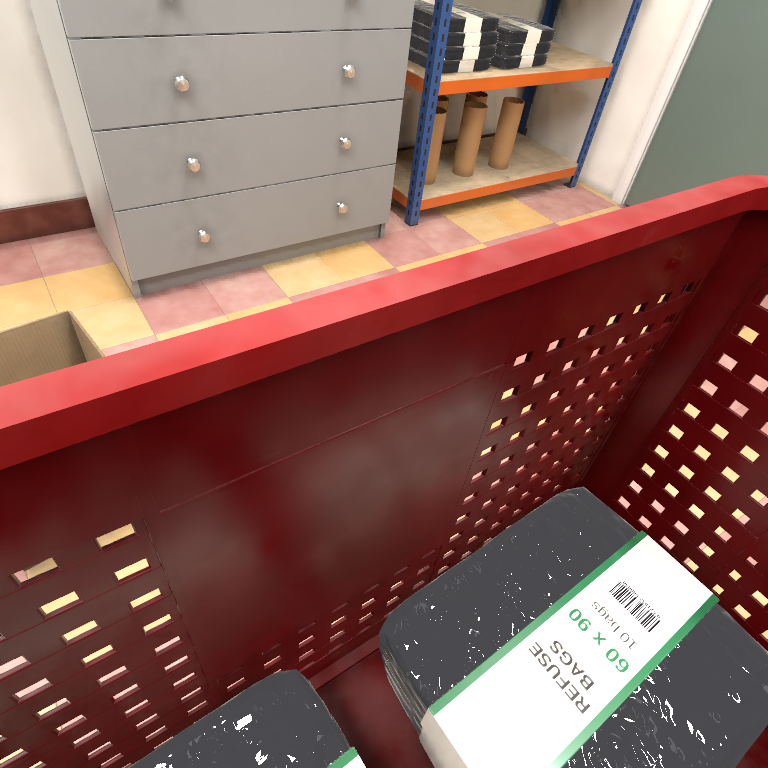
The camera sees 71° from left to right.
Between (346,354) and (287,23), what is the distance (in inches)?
56.18

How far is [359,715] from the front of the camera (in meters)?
0.417

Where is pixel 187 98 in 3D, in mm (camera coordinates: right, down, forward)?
(-472, -685, 1289)

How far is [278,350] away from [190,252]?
151.4 cm

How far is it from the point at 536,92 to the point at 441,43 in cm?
114.9

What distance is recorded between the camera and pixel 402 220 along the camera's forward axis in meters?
2.073

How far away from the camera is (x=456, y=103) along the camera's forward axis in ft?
7.713

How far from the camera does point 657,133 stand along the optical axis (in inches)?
85.46

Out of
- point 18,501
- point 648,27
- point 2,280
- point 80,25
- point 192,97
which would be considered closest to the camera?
point 18,501

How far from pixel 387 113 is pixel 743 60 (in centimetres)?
128.6

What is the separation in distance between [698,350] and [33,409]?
421 millimetres

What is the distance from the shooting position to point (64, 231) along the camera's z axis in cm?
177.0

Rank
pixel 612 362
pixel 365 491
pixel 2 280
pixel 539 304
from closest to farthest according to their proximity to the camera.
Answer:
pixel 539 304
pixel 365 491
pixel 612 362
pixel 2 280

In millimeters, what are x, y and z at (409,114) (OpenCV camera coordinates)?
(107, -1129, 2251)

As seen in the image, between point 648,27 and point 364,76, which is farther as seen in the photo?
point 648,27

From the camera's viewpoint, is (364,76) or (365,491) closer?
(365,491)

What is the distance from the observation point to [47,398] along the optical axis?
14.5 centimetres

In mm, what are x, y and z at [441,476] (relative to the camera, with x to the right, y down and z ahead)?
(34, 55, 321)

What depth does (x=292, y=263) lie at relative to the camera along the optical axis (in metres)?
1.780

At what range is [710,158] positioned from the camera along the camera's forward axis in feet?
6.692

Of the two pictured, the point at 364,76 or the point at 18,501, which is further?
the point at 364,76

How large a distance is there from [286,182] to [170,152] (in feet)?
1.125

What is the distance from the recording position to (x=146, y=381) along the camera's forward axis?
15.3 cm
